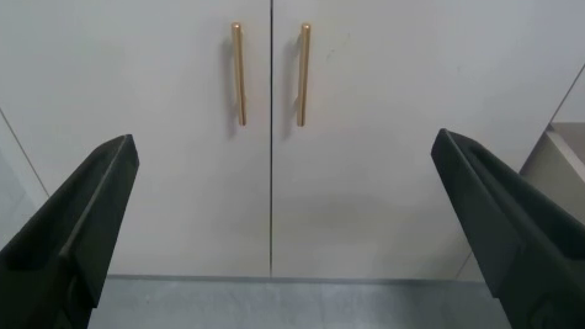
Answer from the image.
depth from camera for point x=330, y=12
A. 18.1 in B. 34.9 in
A
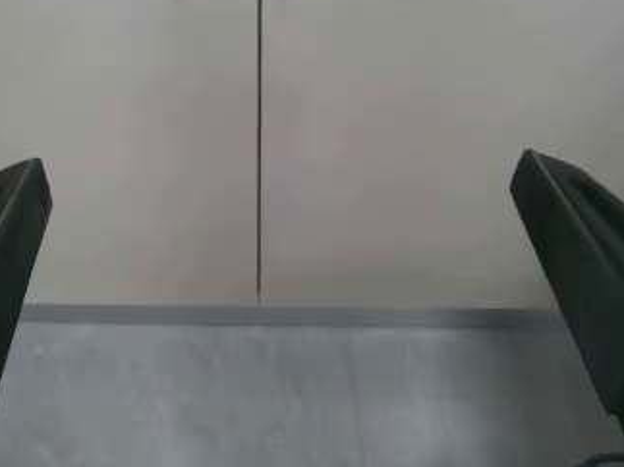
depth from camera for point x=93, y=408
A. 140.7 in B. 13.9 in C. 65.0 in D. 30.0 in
D
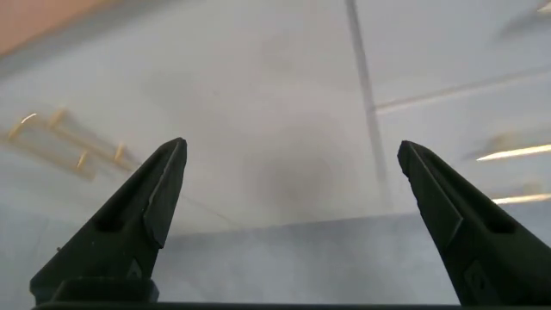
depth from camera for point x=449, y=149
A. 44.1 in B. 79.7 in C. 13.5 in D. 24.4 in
C
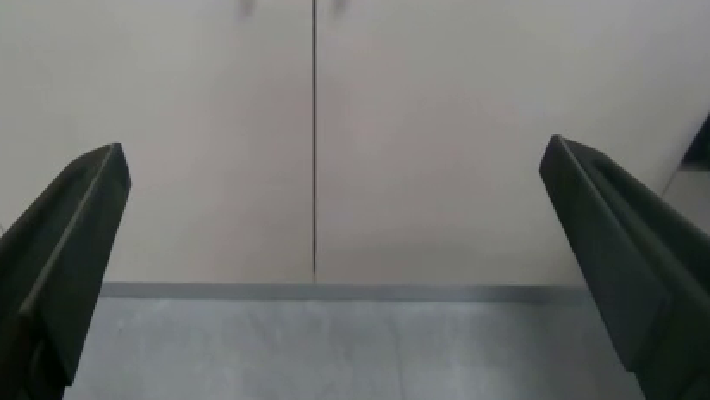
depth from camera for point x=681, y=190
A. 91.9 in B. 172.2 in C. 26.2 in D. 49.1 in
C
